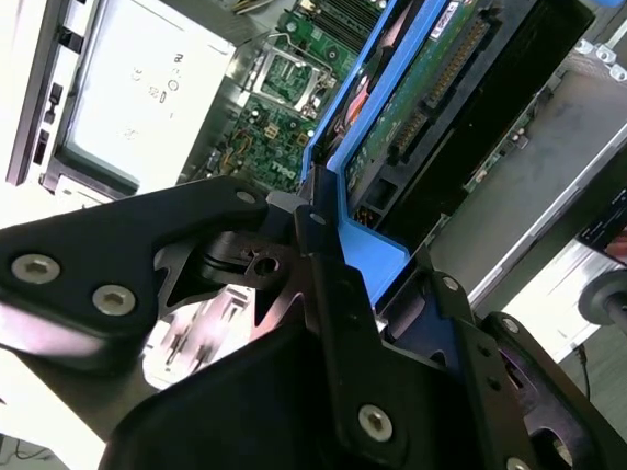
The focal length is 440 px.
Looking through the camera, the point at (x=274, y=98) is about 413 mm away.
The camera sees the point at (x=384, y=163) at a depth of 130 mm.
The scene depth at the point at (x=56, y=88) is 272 mm.
The camera's distance to the point at (x=248, y=279) comes out to 107 mm.
Going straight from the point at (x=56, y=88) to the point at (x=341, y=180) covers 218 mm.
Relative to the point at (x=301, y=313), the point at (x=341, y=180) is further back by 63 mm.
The point at (x=231, y=328) sits 565 mm from the camera.
The point at (x=384, y=163) and the point at (x=231, y=328) sit about 475 mm from each other.
